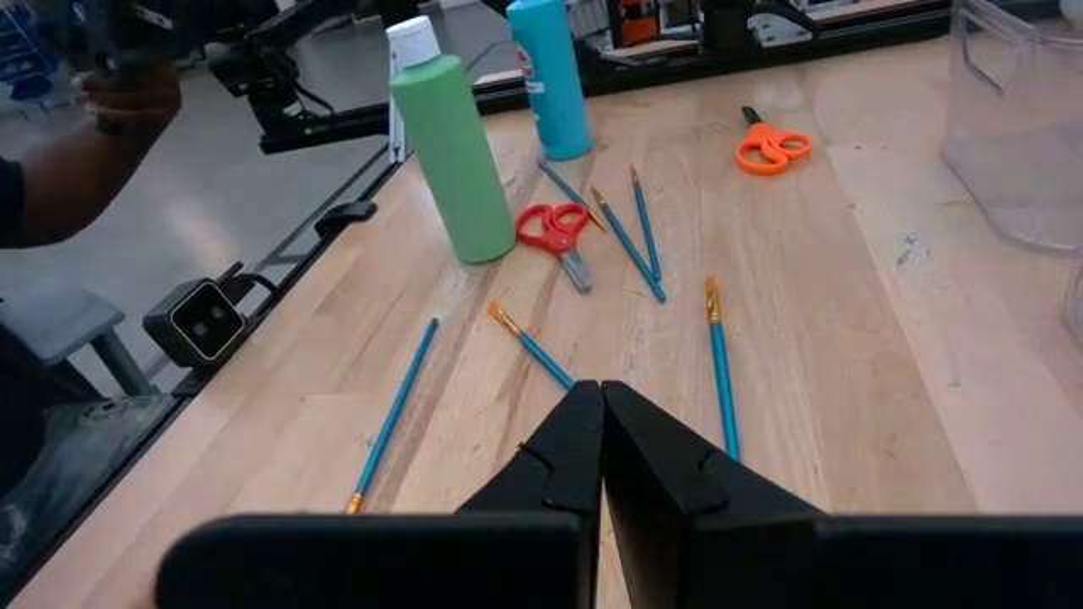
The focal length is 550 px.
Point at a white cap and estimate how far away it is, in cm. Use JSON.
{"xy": [412, 36], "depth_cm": 32.6}
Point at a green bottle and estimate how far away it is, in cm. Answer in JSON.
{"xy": [430, 85], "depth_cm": 33.1}
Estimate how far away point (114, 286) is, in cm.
276.7
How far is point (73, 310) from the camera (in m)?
0.718
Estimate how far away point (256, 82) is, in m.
0.725
